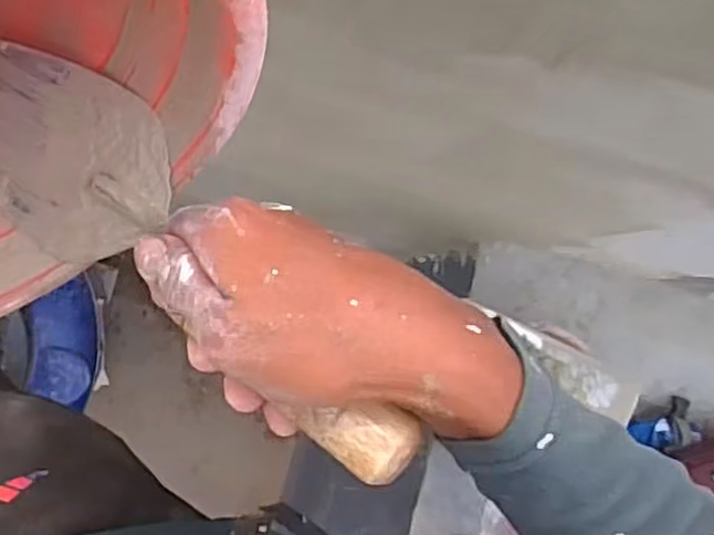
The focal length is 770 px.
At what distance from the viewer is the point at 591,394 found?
1.271 meters

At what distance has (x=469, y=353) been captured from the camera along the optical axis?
270 millimetres

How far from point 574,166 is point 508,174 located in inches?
3.65

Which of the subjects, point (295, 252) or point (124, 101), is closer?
point (295, 252)

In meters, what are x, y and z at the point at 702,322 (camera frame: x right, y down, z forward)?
(0.606, 0.097, 1.486)

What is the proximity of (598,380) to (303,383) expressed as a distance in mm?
1084

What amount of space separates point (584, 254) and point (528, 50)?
2.692 ft

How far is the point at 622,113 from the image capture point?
2.346 ft

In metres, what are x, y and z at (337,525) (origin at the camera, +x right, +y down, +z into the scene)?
(-0.048, 0.558, 1.688)

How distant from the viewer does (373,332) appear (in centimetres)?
26.5

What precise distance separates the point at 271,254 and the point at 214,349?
40mm

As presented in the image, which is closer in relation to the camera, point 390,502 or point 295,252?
point 295,252

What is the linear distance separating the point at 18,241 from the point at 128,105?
0.298ft

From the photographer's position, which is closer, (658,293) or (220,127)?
(220,127)

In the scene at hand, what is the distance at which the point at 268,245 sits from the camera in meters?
0.278

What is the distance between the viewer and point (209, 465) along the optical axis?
7.586 feet

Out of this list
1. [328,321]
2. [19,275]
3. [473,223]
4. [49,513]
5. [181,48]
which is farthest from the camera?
[473,223]

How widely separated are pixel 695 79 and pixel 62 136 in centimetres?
45.1

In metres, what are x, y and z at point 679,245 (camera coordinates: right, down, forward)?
(0.498, -0.035, 1.301)

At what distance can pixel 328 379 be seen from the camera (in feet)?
0.872

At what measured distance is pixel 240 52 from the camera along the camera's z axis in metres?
0.309

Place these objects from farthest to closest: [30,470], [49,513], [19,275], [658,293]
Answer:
[658,293], [30,470], [49,513], [19,275]

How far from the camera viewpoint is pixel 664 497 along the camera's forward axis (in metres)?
0.297
